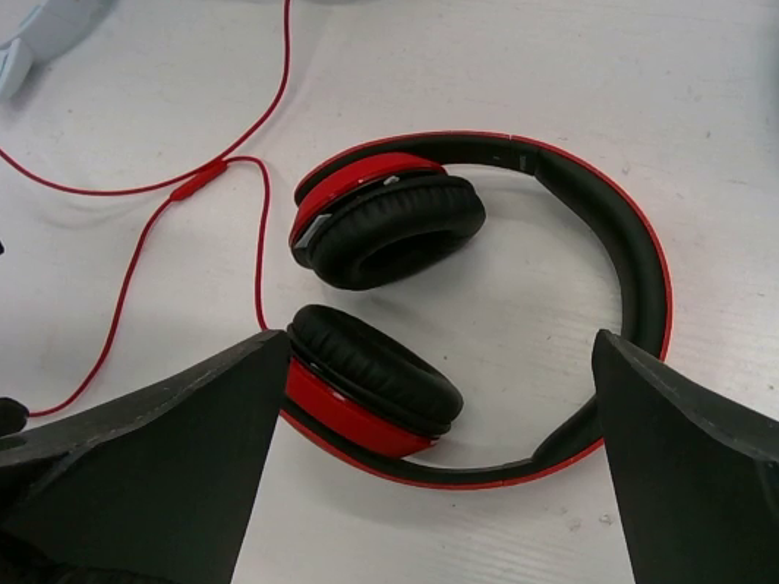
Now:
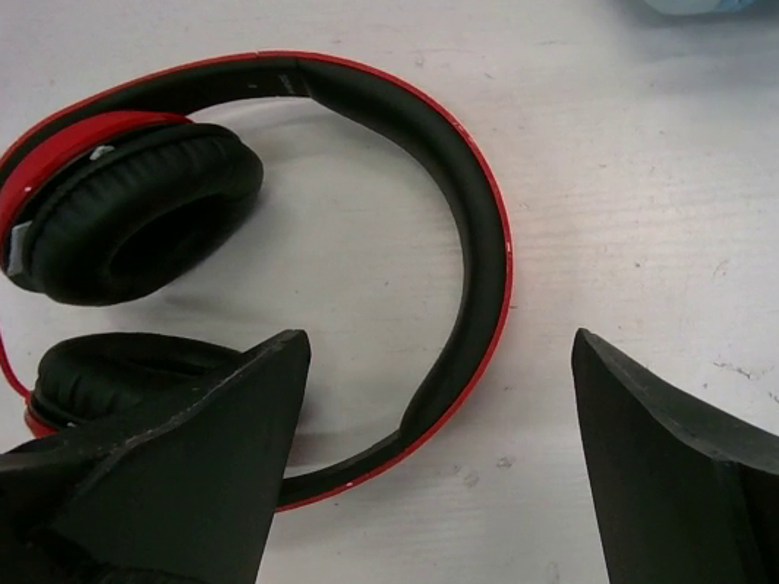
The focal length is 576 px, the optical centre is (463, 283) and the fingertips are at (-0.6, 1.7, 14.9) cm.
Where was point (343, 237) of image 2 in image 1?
[524, 291]
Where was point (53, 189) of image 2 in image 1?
[354, 197]
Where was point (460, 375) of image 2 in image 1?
[598, 428]
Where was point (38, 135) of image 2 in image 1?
[351, 156]
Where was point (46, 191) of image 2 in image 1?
[348, 197]
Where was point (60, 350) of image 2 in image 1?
[315, 310]
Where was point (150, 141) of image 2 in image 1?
[425, 181]
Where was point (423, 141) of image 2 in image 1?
[615, 229]
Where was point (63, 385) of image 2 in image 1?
[318, 335]
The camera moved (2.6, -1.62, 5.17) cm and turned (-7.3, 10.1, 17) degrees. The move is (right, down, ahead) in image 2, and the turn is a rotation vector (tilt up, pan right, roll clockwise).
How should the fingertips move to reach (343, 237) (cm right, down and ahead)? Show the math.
Match in image 1: (524, 291)
Lens distortion: small
With the camera's turn undone = (524, 291) rotated by (7.3, -10.1, -17) degrees = (412, 215)
Parallax in x = 412 − 343 = 69 px
Pixels from centre = 412 − 463 = -51 px
Depth = (focal length × move right − pixels from centre × move ahead) / parallax = (576 × 2.6 − (-51) × 5.17) / 69 = (1497.6 − (-263.67)) / 69 = 1761.27 / 69 = 25.5 cm
Right of the camera = (x − centre x) × depth / focal length = (343 − 463) × 25.5 / 576 = -5.3 cm
Down from the camera = (y − centre y) × depth / focal length = (237 − 283) × 25.5 / 576 = -2.0 cm
From the fingertips = (right, down, depth) − fingertips = (-5.3, -2.0, 25.5) − (-0.6, 1.7, 14.9) = (-4.7, -3.7, 10.6) cm
Between the fingers? no
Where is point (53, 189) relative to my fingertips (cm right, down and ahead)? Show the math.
Match in image 1: (354, 197)
Lens distortion: small
With the camera's turn undone = (354, 197) rotated by (7.3, -10.1, -17) degrees = (207, 169)
Parallax in x = 207 − 53 = 154 px
Pixels from centre = 207 − 463 = -256 px
Depth = (focal length × move right − pixels from centre × move ahead) / parallax = (576 × 2.6 − (-256) × 5.17) / 154 = (1497.6 − (-1323.52)) / 154 = 2821.12 / 154 = 18.3 cm
Right of the camera ≈ -13.2 cm
Down from the camera ≈ -3.0 cm
From the fingertips = (right, down, depth) − fingertips = (-13.2, -3.0, 18.3) − (-0.6, 1.7, 14.9) = (-12.6, -4.7, 3.4) cm
Between the fingers? no
